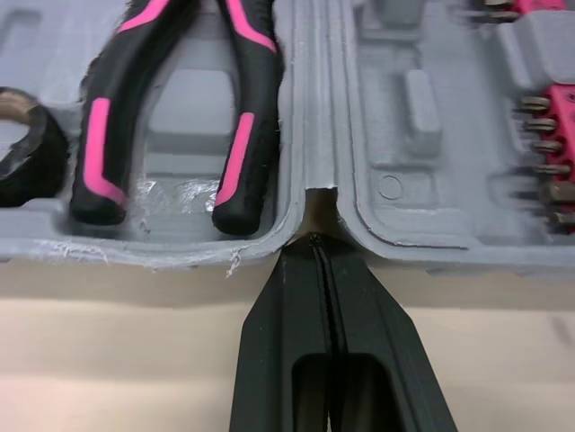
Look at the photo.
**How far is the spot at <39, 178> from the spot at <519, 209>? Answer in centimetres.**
13.7 centimetres.

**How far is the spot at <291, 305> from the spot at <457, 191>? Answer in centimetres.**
7.0 centimetres.

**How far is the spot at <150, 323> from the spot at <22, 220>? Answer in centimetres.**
4.3 centimetres.

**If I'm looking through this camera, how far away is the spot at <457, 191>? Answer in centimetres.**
10.7 centimetres.

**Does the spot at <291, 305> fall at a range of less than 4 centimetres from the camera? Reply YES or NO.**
NO.

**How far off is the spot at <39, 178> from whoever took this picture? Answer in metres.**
0.096 metres.

